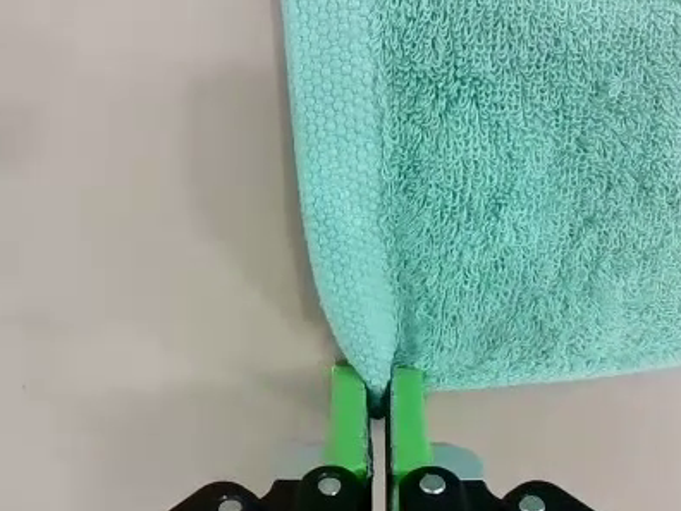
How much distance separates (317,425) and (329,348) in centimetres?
2.5

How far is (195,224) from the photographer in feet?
0.445

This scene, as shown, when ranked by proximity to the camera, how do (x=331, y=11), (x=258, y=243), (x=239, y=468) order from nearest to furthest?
(x=331, y=11)
(x=258, y=243)
(x=239, y=468)

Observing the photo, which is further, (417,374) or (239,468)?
(239,468)

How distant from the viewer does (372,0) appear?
0.116m

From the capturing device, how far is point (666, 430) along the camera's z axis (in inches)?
6.64

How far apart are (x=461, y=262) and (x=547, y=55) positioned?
1.96 inches

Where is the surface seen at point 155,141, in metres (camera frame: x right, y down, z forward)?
(-0.039, -0.024, 0.127)

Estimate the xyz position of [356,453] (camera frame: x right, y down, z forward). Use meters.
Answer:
(0.003, 0.038, 0.117)

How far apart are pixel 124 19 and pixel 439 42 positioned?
6.4 cm

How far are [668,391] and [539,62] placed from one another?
0.342 ft

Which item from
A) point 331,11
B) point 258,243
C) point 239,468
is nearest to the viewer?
point 331,11

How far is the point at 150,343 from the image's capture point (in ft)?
0.487

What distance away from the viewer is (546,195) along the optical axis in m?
0.134

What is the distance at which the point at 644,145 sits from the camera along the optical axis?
13.0 cm

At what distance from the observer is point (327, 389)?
15.6cm

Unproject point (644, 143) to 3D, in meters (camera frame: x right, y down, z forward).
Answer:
(0.069, -0.026, 0.129)

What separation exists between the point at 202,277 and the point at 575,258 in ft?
0.288

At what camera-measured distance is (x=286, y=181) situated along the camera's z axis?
132mm

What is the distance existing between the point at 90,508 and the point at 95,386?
5.1 cm

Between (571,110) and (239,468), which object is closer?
(571,110)

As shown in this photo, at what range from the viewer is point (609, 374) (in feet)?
0.516

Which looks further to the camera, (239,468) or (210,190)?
(239,468)
